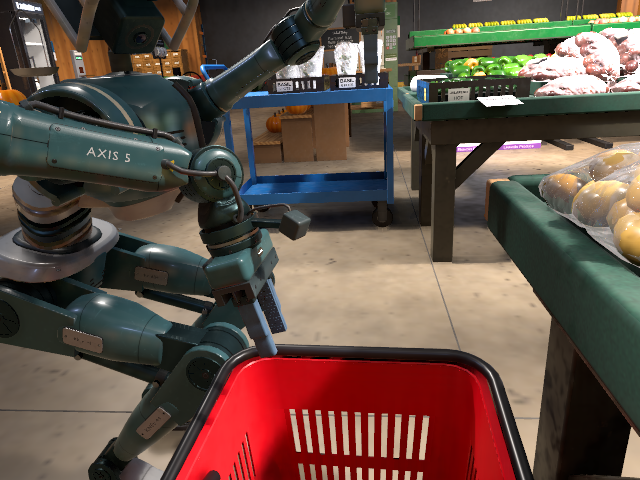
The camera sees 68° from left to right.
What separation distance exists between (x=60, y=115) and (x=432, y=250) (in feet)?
6.323

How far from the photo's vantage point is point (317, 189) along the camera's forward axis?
2901 millimetres

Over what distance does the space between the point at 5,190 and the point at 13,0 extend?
336.4cm

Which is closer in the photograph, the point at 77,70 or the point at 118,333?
the point at 118,333

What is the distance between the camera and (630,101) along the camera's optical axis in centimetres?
183.8

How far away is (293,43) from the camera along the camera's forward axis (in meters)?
0.983

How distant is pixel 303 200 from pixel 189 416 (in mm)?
1865

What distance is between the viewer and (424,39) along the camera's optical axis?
14.859 feet

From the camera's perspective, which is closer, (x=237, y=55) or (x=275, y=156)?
(x=275, y=156)

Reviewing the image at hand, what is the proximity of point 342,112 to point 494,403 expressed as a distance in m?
4.210

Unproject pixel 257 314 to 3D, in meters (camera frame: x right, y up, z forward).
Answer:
(-0.071, -0.085, 0.539)

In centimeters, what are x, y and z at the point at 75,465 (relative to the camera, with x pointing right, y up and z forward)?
(-60.1, -55.4, 116.6)

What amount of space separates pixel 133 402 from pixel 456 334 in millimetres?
1046

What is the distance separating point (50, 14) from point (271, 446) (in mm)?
9153

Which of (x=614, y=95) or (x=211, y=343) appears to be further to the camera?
(x=614, y=95)

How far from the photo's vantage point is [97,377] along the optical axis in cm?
150.7

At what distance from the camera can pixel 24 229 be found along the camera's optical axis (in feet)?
2.909

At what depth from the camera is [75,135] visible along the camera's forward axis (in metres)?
0.434

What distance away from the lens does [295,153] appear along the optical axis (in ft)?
15.588

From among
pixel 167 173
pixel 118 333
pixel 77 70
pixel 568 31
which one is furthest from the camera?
pixel 77 70

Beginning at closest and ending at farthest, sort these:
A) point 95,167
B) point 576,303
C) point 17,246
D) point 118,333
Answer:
point 576,303 < point 95,167 < point 118,333 < point 17,246

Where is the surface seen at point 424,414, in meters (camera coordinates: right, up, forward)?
(0.159, -0.265, 0.722)

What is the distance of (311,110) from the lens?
5.003 meters
